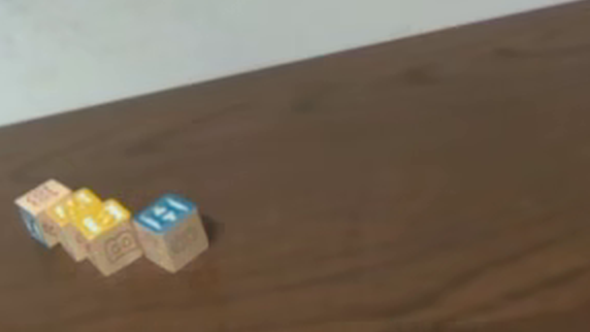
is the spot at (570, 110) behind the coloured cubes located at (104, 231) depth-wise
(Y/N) Y
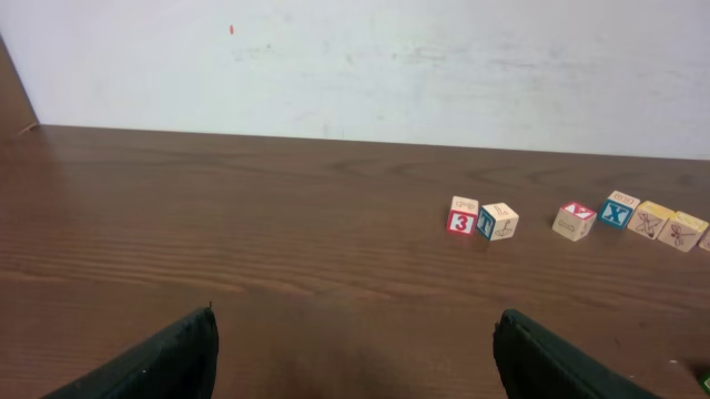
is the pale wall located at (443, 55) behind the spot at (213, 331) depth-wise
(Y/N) Y
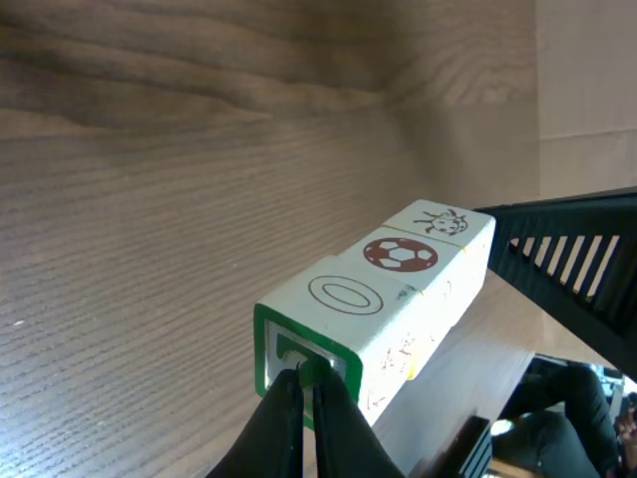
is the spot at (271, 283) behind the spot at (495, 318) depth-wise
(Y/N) N
